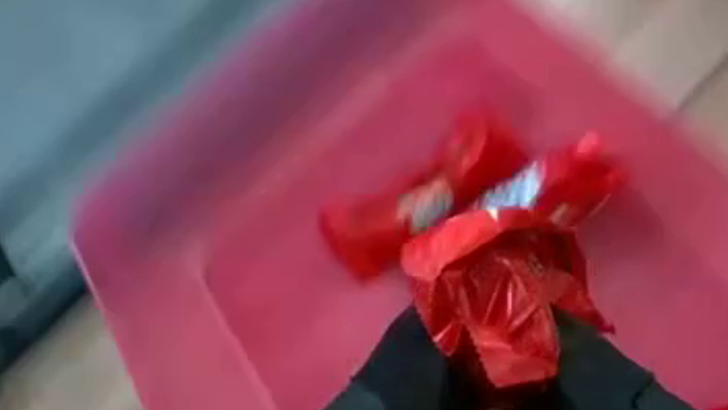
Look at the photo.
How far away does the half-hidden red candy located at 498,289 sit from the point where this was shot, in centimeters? 8.8
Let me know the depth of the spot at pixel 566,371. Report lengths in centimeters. 7.6
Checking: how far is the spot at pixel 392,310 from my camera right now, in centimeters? 27.1
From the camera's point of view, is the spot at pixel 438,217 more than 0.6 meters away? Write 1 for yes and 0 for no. 0
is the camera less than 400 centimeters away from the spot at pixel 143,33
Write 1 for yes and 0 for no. 1
